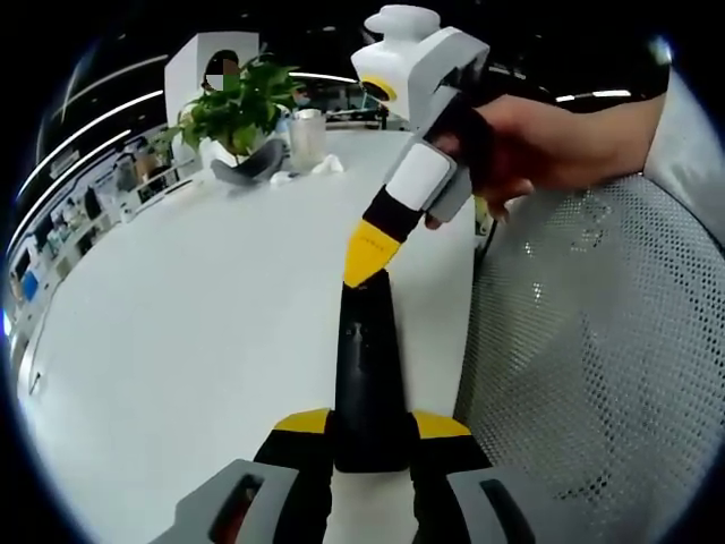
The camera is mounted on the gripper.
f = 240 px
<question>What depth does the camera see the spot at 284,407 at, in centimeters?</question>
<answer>approx. 12.4 cm</answer>
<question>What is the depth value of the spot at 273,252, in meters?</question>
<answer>approx. 0.239 m</answer>
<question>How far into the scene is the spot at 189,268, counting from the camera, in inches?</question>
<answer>approx. 8.9 in</answer>
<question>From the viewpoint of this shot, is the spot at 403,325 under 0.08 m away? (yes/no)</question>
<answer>no</answer>
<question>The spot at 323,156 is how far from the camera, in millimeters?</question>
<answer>approx. 462 mm</answer>
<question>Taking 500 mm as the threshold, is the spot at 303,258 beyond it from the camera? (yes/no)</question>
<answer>no</answer>
